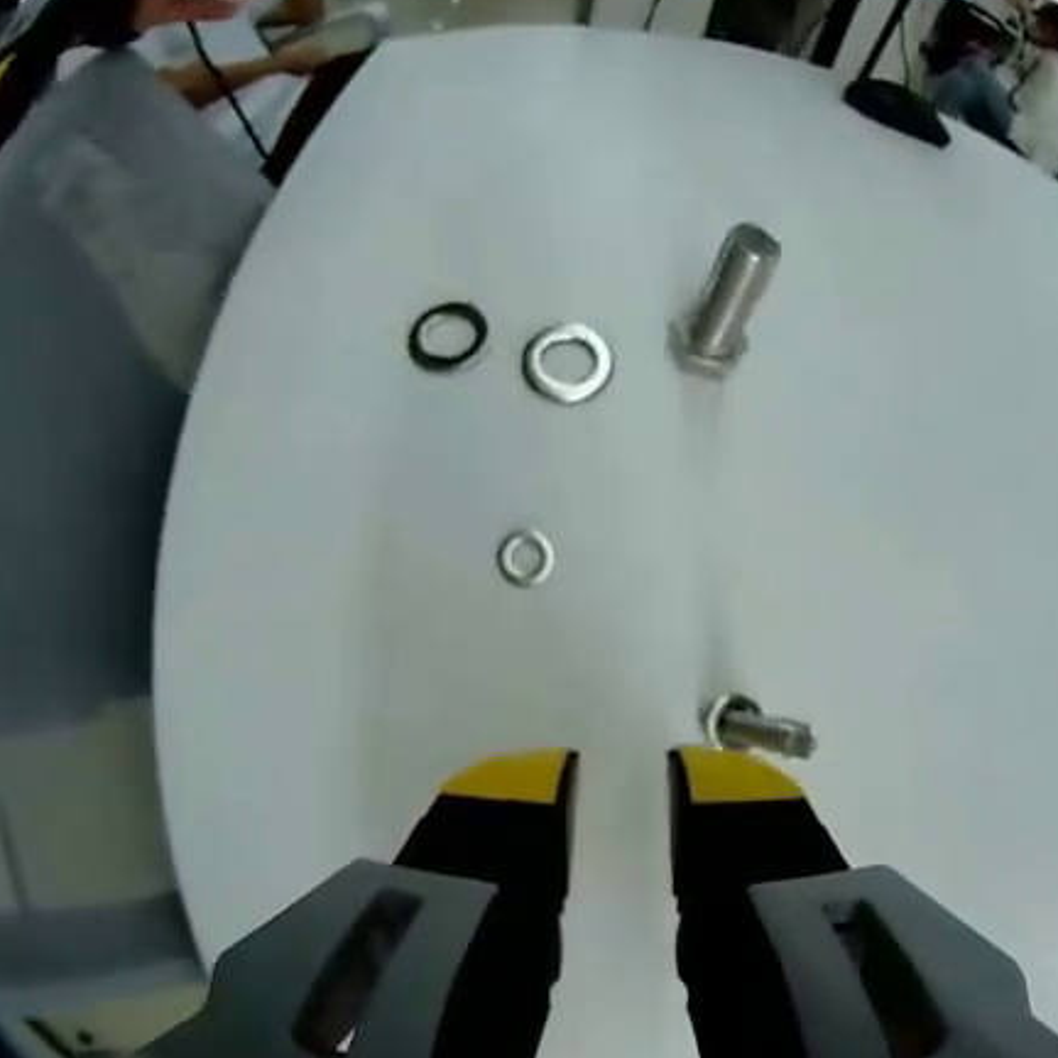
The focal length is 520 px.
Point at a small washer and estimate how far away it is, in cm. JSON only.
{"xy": [566, 334], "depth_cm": 19.8}
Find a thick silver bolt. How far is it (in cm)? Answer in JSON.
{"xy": [709, 339], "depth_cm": 18.5}
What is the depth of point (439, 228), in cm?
21.3
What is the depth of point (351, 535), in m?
0.17
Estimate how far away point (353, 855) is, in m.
0.14
